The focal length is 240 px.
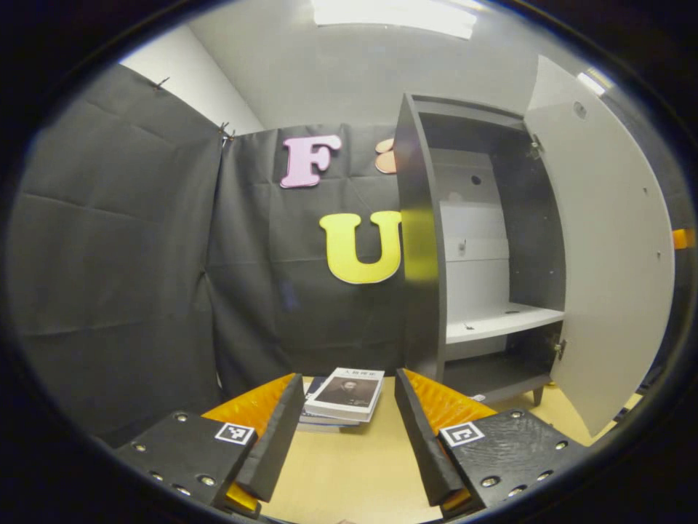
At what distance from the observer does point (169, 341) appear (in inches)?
24.16

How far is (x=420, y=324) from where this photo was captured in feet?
1.737

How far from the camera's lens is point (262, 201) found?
974mm

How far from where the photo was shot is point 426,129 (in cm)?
58.8

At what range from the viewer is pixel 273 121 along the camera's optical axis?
87.96 inches

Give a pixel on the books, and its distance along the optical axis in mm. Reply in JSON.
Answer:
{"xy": [343, 397], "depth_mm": 522}

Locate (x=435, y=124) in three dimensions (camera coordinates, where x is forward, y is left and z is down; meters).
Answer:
(0.535, -0.257, -0.463)

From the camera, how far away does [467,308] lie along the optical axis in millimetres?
679

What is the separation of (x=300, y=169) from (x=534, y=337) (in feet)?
3.962

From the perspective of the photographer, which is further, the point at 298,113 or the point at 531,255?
the point at 298,113

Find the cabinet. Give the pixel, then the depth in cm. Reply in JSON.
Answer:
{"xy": [423, 240], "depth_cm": 48.2}

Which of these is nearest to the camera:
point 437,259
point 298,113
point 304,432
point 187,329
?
point 437,259

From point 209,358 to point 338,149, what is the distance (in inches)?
49.77

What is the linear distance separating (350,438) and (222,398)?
73.7 centimetres

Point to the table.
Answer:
[350,473]

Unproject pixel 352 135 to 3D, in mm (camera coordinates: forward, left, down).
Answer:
(1052, -18, -752)

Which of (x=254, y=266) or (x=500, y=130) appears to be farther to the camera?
(x=254, y=266)

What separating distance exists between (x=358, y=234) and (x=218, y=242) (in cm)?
63.0

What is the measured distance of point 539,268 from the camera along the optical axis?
0.511 m

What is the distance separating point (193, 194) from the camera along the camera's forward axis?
32.58 inches
